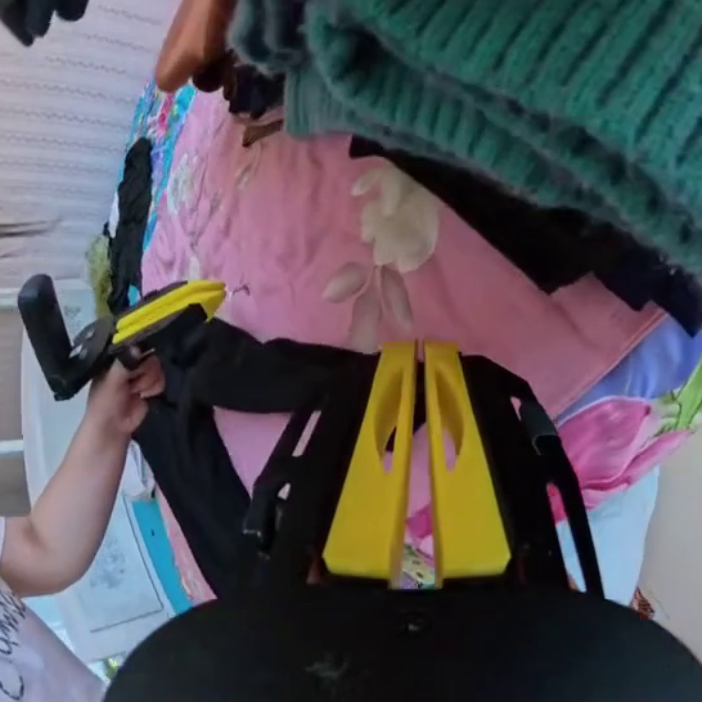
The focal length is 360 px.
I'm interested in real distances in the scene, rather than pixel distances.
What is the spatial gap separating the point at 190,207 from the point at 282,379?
1.288 feet

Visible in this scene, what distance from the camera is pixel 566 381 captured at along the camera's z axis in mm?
161

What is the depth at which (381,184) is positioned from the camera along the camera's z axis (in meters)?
0.237

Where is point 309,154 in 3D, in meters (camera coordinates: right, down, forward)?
(-0.043, -0.175, 0.299)

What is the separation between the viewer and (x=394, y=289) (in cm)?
23.6

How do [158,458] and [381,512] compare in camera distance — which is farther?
[158,458]

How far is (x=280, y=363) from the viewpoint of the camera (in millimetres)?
319

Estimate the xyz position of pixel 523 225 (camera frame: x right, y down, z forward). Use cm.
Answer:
(5.9, -4.4, 11.1)

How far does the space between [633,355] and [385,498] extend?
0.474ft

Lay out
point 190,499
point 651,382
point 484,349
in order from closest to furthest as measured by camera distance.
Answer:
point 651,382 → point 484,349 → point 190,499

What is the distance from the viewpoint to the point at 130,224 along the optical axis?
36.48 inches

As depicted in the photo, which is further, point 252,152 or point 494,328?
point 252,152

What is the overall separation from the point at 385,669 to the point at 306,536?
2.9 centimetres

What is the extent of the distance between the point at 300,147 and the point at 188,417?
16.36 inches

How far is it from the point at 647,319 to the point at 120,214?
1230 millimetres

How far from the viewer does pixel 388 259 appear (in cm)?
23.7

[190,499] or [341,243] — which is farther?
[190,499]

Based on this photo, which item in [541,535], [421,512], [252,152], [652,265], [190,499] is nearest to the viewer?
[541,535]

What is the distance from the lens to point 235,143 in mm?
419

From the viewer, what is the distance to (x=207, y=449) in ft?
1.681

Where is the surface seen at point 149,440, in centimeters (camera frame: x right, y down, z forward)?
(-43.6, 18.8, 71.1)

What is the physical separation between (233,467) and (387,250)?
1.199 ft

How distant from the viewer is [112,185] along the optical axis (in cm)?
152.6
